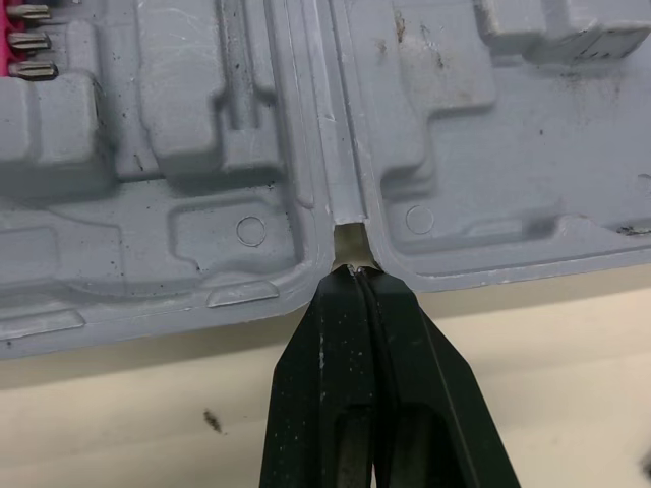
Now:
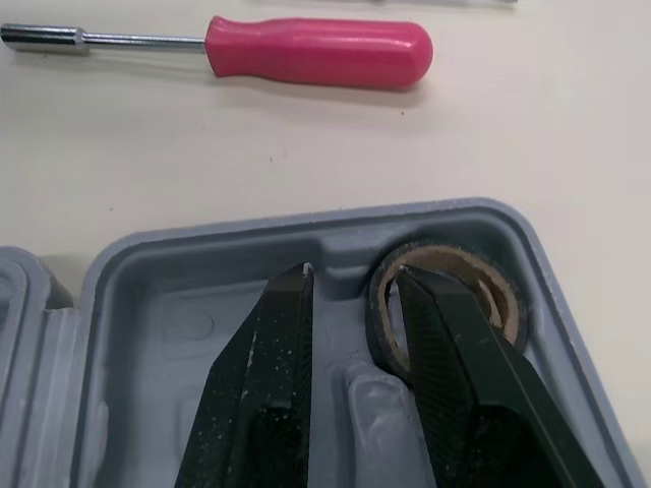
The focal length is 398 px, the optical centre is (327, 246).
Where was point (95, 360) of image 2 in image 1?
out of view
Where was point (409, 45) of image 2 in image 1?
out of view
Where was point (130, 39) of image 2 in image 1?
out of view
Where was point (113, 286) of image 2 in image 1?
out of view
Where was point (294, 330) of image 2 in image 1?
on the gripper
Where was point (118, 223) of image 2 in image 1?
out of view
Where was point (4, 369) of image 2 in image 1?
out of view
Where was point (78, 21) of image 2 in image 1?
out of view
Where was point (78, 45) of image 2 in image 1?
out of view
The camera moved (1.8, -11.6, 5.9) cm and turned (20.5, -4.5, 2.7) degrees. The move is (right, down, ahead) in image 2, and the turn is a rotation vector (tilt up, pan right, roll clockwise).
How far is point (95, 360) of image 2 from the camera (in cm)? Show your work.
Match in image 1: out of view, so can't triangulate
Depth by eye ≈ 9.3 cm
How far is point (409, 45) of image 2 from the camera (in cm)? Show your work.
Match in image 1: out of view, so can't triangulate
Depth by eye ≈ 14.1 cm
